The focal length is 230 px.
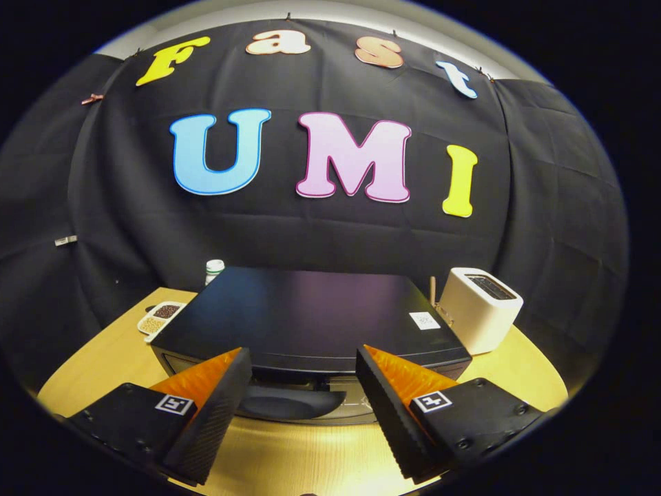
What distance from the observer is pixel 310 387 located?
157 millimetres

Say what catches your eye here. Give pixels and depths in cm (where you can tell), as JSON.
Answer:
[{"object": "black toaster oven", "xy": [307, 313], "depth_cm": 24.0}, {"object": "white toaster", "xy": [478, 310], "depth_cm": 38.0}, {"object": "yellowish wood-grain table", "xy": [520, 375]}]

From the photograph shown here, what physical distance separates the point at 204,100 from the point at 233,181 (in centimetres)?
37.8

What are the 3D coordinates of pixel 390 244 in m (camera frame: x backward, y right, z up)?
(-0.742, 0.201, 0.013)

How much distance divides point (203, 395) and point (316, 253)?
646 mm

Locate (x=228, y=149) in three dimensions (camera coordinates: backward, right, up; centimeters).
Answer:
(-57.5, -30.0, 35.1)

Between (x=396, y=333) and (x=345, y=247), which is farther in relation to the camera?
(x=345, y=247)

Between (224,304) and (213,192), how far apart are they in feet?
1.683

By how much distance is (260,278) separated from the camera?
31.4cm

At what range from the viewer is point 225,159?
582 mm

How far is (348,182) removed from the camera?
26.14 inches

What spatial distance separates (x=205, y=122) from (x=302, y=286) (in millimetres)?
672

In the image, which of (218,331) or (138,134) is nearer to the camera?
(218,331)

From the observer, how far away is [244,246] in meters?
0.668

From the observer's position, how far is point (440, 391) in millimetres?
68

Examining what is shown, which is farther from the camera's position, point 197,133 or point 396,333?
point 197,133

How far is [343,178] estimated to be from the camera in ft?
2.160

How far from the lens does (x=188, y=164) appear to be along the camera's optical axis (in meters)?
0.561
